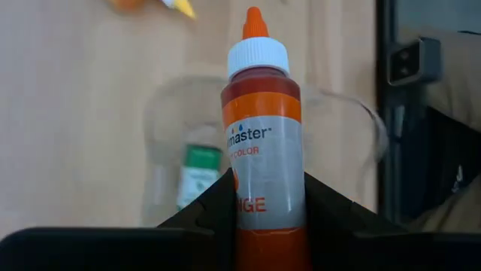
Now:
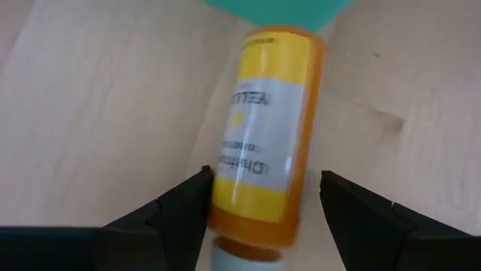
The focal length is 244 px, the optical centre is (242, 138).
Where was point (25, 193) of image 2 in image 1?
[36, 16]
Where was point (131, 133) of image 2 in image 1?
out of view
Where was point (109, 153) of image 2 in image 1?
out of view
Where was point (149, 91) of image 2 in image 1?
out of view
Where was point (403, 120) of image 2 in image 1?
out of view
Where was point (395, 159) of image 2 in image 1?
out of view
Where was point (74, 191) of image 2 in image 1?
[57, 12]
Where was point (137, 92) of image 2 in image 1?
out of view
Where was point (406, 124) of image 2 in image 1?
out of view
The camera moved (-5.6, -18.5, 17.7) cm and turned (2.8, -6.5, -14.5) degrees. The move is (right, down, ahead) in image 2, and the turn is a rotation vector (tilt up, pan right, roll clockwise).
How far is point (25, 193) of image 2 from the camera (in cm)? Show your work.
Match in image 1: (36, 16)
Lens distortion: small
Corrected for the turn = (36, 16) rotated by (-2.8, 6.5, 14.5) degrees = (114, 0)
Disparity in y = 0 - 193 = -193 px
Pixels from centre = 0 - 138 = -138 px
Depth = (focal length * move down - pixels from centre * move ahead) / disparity = (244 * (-18.5) - (-138) * 17.7) / (-193) = (-4514 - (-2442.6)) / (-193) = -2071.4 / (-193) = 10.7 cm
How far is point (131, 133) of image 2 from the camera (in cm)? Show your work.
Match in image 1: out of view, so can't triangulate
Depth by eye ≈ 11.0 cm
